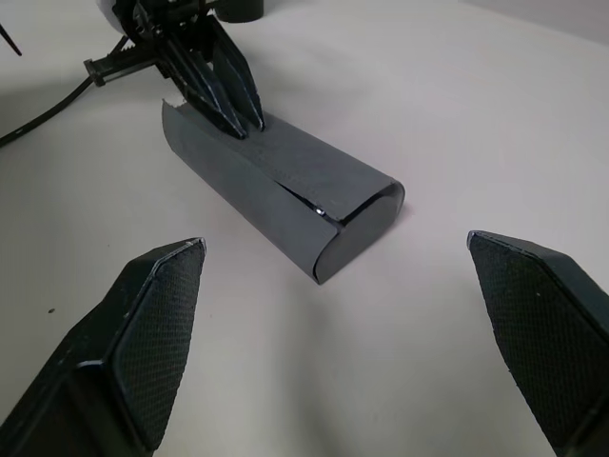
Which is nearer in depth, the spot at pixel column 277, row 335 or the spot at pixel column 210, row 88? The spot at pixel column 277, row 335
Tell which is farther away: the spot at pixel column 281, row 323 or the spot at pixel column 243, row 109. The spot at pixel column 243, row 109
Find the distance between the spot at pixel column 383, row 341 and the camera. A rough figure will do. 0.16 m
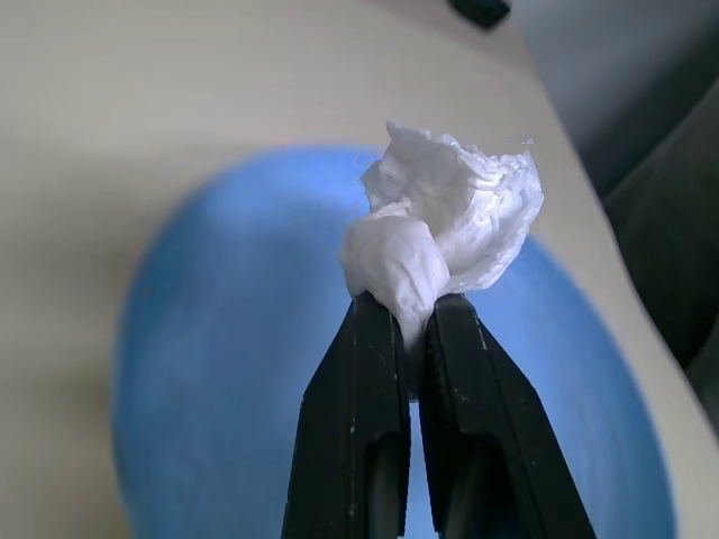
Which is nearer in depth, the spot at pixel column 267, row 300 or the spot at pixel column 163, row 378? The spot at pixel column 163, row 378
Tell which is farther away: the spot at pixel column 224, row 301 or the spot at pixel column 452, row 332. The spot at pixel column 224, row 301
Find the distance between the spot at pixel column 448, row 316 and the camera. A rough figure will do. 0.08 m
